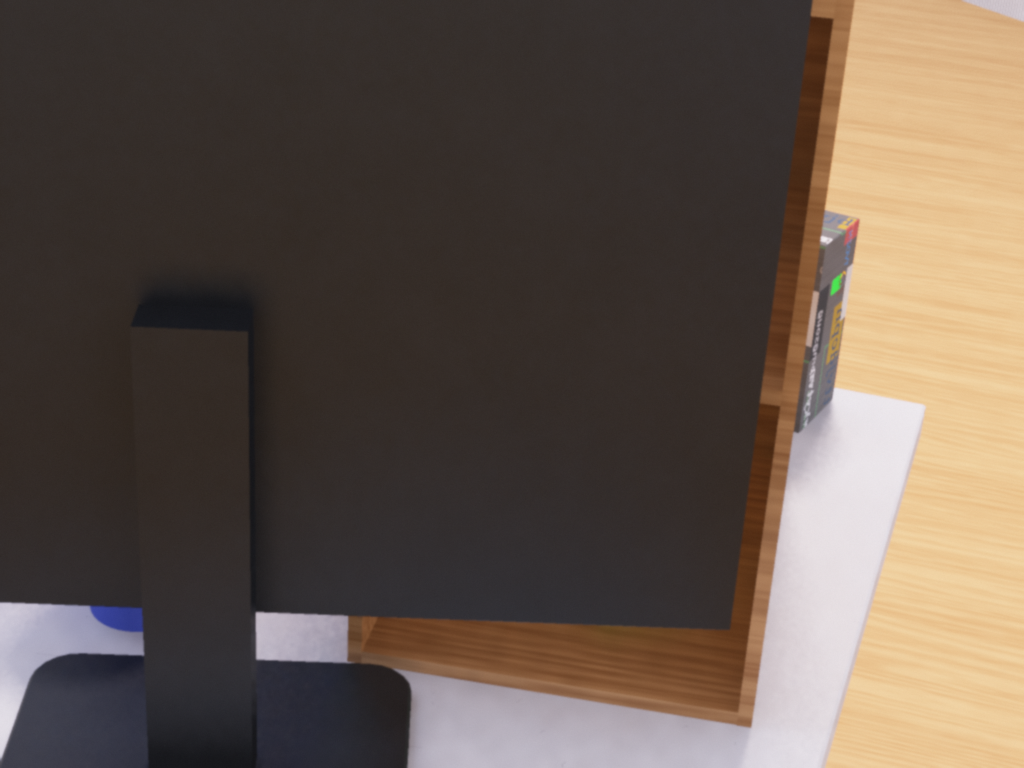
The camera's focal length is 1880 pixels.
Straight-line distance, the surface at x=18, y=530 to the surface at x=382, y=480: 7 inches.
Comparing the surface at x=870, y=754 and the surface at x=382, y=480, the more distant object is the surface at x=870, y=754.
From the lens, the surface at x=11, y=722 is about 42 inches away.
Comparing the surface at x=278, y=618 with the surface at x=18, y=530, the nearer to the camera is the surface at x=18, y=530.
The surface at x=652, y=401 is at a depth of 37 inches.
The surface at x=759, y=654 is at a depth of 42 inches.
